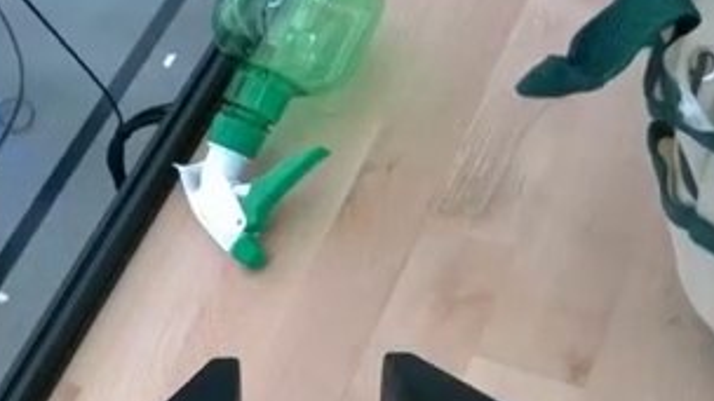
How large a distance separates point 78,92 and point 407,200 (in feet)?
5.821

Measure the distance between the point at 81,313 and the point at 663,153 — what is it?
30.4cm

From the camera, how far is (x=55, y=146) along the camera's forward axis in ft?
6.153

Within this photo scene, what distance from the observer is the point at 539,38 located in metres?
0.431

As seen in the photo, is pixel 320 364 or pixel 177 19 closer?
pixel 320 364

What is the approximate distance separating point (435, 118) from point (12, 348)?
55.36 inches

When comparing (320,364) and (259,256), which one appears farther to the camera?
(259,256)

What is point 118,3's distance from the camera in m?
2.149

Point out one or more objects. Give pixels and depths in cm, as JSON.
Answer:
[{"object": "green spray bottle", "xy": [275, 55], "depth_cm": 40.9}]

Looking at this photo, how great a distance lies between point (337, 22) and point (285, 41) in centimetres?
3.2

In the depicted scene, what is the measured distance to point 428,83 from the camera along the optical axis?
1.437ft

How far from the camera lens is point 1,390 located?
383mm

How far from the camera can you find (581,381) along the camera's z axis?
0.322 metres

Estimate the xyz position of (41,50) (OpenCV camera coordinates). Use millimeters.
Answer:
(-926, -445, 2148)

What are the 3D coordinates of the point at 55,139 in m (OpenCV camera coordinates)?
(-0.783, -0.161, 1.894)

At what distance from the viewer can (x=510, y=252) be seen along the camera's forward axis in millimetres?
364

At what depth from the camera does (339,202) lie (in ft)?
1.346

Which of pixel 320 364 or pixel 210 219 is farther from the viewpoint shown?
pixel 210 219
